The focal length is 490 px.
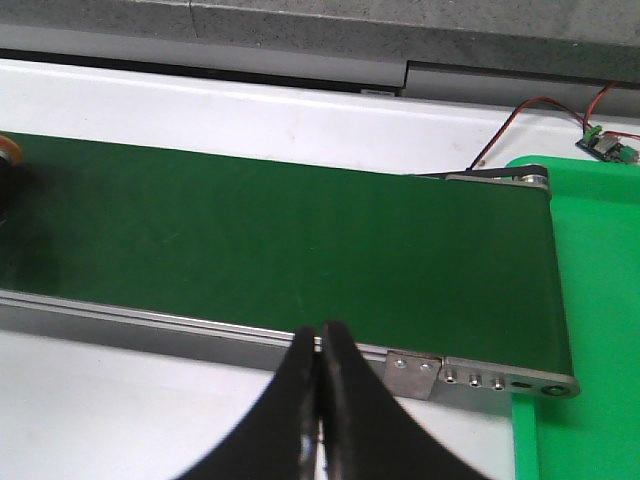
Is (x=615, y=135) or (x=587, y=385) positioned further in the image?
(x=615, y=135)

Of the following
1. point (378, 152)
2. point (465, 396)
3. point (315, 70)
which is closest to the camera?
point (465, 396)

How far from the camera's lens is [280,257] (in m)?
0.344

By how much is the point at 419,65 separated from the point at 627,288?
291mm

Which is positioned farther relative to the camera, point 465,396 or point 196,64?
point 196,64

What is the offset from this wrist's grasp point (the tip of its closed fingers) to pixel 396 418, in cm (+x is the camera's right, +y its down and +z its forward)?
(0.9, -0.3, -4.2)

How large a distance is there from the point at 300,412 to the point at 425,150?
453mm

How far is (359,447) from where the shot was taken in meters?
0.067

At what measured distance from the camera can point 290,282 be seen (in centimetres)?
33.2

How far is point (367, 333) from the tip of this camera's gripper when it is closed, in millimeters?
198

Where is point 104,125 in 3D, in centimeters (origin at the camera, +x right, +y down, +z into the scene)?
(-22.8, -11.1, 53.4)

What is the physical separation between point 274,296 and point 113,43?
1.348 ft

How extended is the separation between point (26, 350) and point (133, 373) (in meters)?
0.087

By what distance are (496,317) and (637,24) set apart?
13.67 inches

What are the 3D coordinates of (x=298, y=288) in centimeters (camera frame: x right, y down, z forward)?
(-1.2, 4.0, 33.0)

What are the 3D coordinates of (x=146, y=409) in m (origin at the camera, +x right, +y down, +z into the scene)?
(-0.120, 0.128, 0.350)

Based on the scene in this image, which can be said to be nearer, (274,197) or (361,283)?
(361,283)

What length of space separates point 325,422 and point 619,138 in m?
0.528

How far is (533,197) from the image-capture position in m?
0.372

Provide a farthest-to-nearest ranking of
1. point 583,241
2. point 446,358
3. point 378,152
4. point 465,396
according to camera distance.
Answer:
point 378,152, point 583,241, point 465,396, point 446,358

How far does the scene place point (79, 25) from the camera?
54.2cm

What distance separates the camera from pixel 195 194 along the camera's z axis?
37.9 cm

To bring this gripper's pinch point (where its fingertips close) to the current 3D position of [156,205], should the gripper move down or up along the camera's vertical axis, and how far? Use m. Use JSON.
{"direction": "up", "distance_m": 0.049}

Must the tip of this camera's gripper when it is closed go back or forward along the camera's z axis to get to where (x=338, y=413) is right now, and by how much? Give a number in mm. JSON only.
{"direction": "back", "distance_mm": 38}

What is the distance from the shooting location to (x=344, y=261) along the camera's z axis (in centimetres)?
34.1

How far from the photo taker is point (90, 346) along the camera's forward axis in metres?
0.379

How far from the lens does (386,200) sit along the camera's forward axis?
0.373 metres
